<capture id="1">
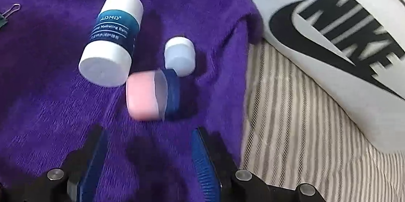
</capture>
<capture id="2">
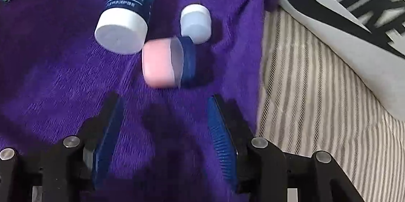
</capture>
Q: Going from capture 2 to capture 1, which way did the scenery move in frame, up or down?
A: down
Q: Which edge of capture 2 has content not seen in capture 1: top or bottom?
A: bottom
